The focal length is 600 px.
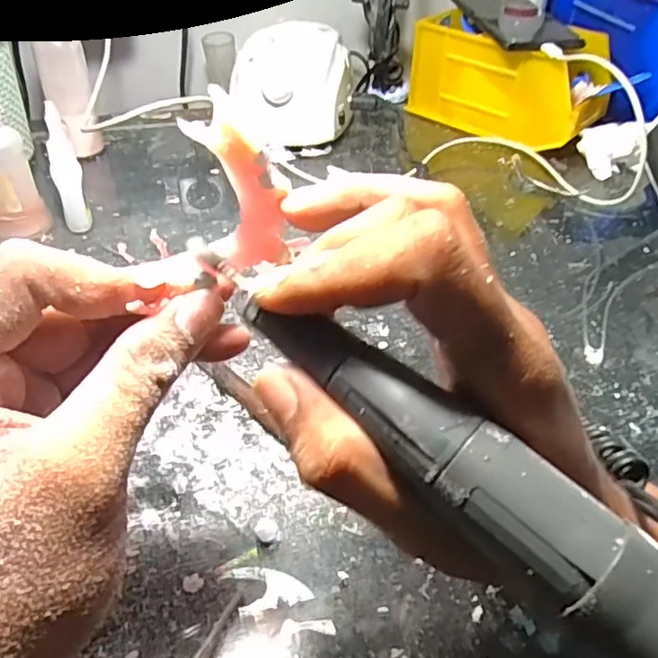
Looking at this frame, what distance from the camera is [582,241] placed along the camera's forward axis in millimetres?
457

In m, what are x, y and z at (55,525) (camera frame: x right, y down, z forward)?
(-0.067, 0.048, 0.147)

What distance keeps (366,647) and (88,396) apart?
0.149 m

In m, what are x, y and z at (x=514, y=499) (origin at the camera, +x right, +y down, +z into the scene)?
(0.042, 0.039, 0.138)

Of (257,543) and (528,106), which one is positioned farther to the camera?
(528,106)

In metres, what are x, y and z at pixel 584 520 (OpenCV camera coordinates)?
(0.058, 0.043, 0.136)

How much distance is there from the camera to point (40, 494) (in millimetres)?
146

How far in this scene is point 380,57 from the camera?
59.4 cm

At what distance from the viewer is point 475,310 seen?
0.468ft

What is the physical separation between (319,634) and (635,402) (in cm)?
21.3

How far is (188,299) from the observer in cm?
18.3

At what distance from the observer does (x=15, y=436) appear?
159 mm

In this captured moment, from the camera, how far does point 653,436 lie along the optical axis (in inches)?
12.46

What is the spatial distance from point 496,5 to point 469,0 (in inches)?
2.59

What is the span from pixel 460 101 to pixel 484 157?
72 mm

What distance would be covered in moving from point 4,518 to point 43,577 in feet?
0.056

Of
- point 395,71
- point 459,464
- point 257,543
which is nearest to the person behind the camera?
point 459,464

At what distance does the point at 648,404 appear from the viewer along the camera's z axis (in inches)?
13.07

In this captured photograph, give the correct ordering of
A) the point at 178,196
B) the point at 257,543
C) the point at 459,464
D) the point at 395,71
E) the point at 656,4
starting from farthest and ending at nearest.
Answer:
the point at 395,71 → the point at 656,4 → the point at 178,196 → the point at 257,543 → the point at 459,464

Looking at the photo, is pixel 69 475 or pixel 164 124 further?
pixel 164 124

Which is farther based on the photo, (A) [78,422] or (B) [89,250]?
(B) [89,250]

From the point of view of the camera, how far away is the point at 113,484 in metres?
0.156

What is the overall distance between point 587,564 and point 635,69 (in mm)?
602
